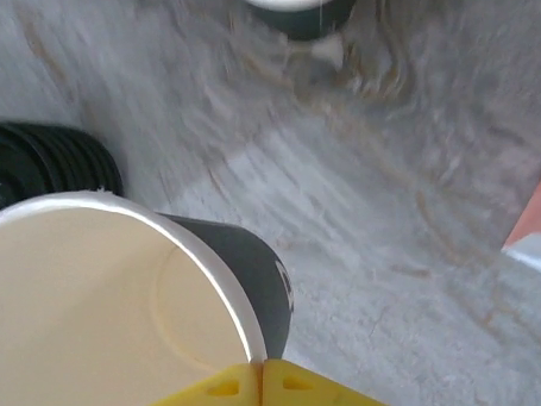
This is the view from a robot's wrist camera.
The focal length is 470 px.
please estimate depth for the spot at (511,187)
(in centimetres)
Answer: ~28.4 cm
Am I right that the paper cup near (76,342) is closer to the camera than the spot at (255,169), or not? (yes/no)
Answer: yes
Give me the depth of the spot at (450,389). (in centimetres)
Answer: ~28.9 cm
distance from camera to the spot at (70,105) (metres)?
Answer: ~0.323 m
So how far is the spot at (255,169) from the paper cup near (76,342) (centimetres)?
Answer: ~18.1 cm
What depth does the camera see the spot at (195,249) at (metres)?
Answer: ~0.097 m
